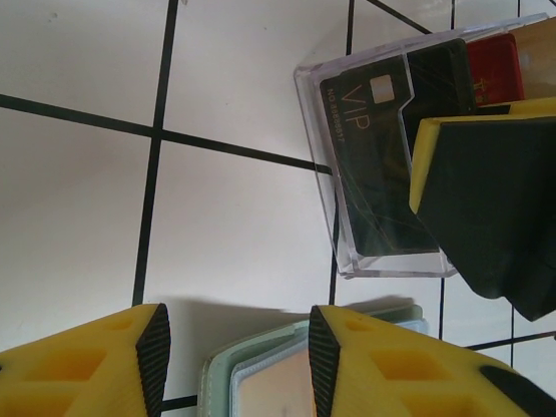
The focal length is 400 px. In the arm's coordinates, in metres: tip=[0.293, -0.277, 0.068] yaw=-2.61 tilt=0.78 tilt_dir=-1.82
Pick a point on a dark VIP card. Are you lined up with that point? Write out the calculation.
Dark VIP card: pixel (363, 98)
Going straight down, the gripper lands at: (142, 281)
Error right in the picture ≈ 0.088 m
Error up in the picture ≈ 0.074 m
Picture right, in the arm's axes = (cos(yaw), sin(yaw)) = (cos(-2.61), sin(-2.61)) = (-0.862, -0.507)
Picture up, in the arm's axes = (-sin(yaw), cos(yaw)) = (0.507, -0.862)
Move = error right · picture right + error up · picture up = 0.088 · (-0.862, -0.507) + 0.074 · (0.507, -0.862) = (-0.038, -0.108) m
Goal = tip + move = (0.293, -0.277) + (-0.038, -0.108) = (0.255, -0.385) m
Distance to move = √((-0.038)² + (-0.108)²) = 0.114 m
Lined up (within 0.02 m)? 0.114 ≥ 0.02, so no
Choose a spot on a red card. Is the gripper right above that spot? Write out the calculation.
Red card: pixel (494, 65)
Going straight down, the gripper lands at: (142, 281)
Error right in the picture ≈ 0.142 m
Error up in the picture ≈ 0.091 m
Picture right, in the arm's axes = (cos(yaw), sin(yaw)) = (cos(-2.61), sin(-2.61)) = (-0.862, -0.507)
Picture up, in the arm's axes = (-sin(yaw), cos(yaw)) = (0.507, -0.862)
Move = error right · picture right + error up · picture up = 0.142 · (-0.862, -0.507) + 0.091 · (0.507, -0.862) = (-0.076, -0.150) m
Goal = tip + move = (0.293, -0.277) + (-0.076, -0.150) = (0.217, -0.427) m
Distance to move = √((-0.076)² + (-0.150)²) = 0.168 m
Lined up (within 0.02 m)? 0.168 ≥ 0.02, so no
